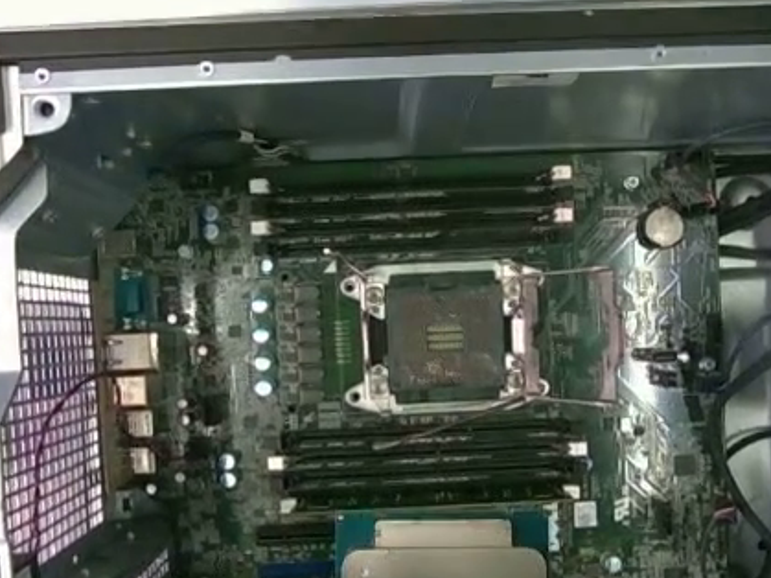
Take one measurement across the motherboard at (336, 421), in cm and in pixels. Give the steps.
True size ~ 29.8 cm
Edge pixels: (102, 427), (700, 414)
Size in the image = sqrt((700 - 102)**2 + (427 - 414)**2) = 598 px
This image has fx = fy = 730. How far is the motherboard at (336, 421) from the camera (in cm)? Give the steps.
Depth = focal length * true size / size in the image = 730 * 29.8 / 598 = 36.4 cm
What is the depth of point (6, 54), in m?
0.217
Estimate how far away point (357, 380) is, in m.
0.372
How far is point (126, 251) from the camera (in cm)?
34.6
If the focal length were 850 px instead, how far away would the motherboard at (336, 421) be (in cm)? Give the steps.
Depth = focal length * true size / size in the image = 850 * 29.8 / 598 = 42.4 cm
